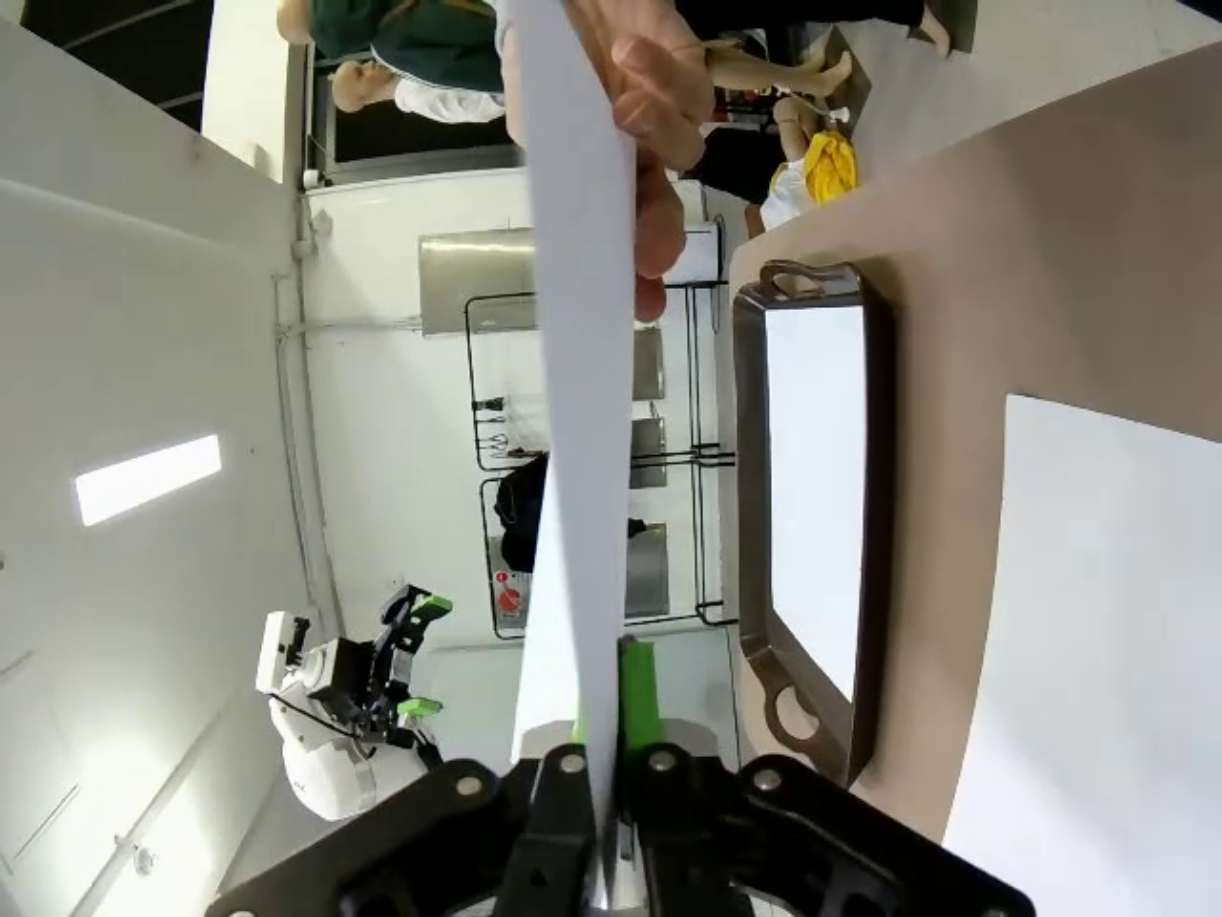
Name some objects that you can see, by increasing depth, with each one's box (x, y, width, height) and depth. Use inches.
- dark brown tray: [733, 262, 162, 525]; 23.1 in
- yellow cloth: [802, 132, 57, 72]; 77.3 in
- black bag: [495, 455, 53, 118]; 161.7 in
- black wire rack: [464, 281, 273, 359]; 166.6 in

